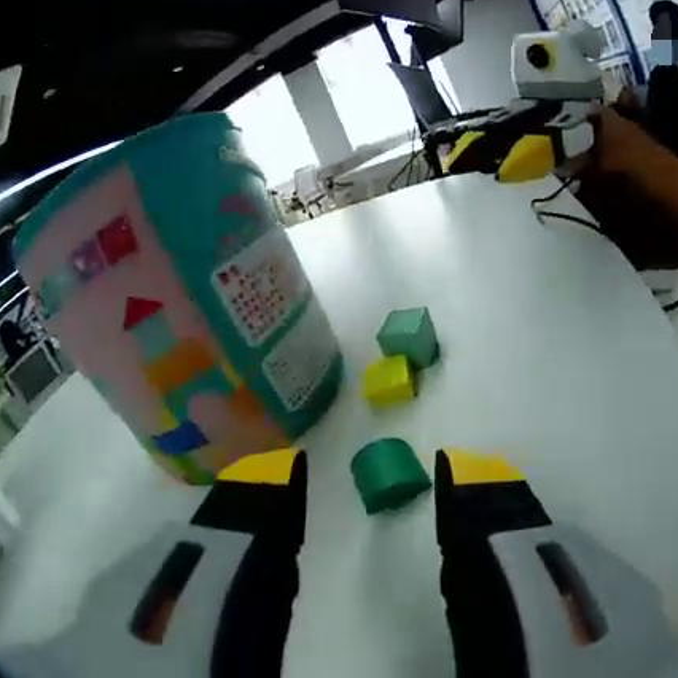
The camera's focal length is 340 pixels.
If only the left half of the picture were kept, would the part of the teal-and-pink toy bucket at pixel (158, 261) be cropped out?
no
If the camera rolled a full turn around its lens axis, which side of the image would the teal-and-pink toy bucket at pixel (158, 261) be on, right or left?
left
